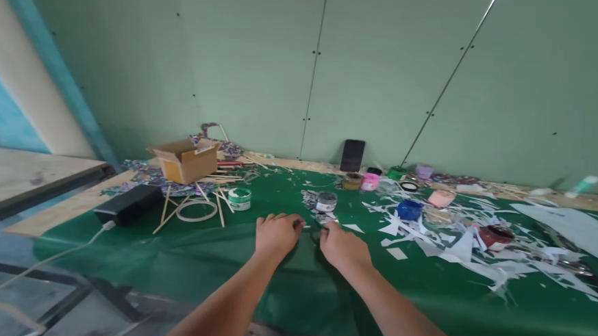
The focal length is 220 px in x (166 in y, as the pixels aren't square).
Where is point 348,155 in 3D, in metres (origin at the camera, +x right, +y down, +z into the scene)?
(0.180, -0.054, 0.845)

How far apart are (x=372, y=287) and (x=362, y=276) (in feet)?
0.072

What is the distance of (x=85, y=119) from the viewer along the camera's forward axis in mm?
865

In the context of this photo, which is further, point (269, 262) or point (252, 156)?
point (252, 156)

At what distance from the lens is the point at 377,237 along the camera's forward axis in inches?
18.63

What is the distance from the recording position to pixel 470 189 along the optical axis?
790 millimetres

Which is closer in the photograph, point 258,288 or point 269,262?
point 258,288

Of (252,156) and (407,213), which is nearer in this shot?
(407,213)

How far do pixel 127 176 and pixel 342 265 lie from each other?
67.8 centimetres

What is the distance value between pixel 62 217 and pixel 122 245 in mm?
207

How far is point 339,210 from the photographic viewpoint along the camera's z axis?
57.1 cm

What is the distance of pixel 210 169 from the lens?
2.195 feet

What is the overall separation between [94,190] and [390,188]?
0.852 metres

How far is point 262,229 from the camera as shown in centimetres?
41.0

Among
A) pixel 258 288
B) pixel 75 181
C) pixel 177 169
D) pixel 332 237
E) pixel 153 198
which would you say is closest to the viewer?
pixel 258 288

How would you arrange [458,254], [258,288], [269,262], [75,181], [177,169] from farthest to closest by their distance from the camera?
[75,181] > [177,169] > [458,254] > [269,262] > [258,288]

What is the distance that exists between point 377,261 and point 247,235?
10.42 inches

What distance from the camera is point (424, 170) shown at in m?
0.829

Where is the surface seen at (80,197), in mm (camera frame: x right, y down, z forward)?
(-543, 98, 524)

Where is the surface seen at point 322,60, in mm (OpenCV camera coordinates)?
(67, -414, 727)

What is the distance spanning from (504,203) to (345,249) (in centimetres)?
70.7

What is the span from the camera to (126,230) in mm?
409

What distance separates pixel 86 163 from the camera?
0.692 m
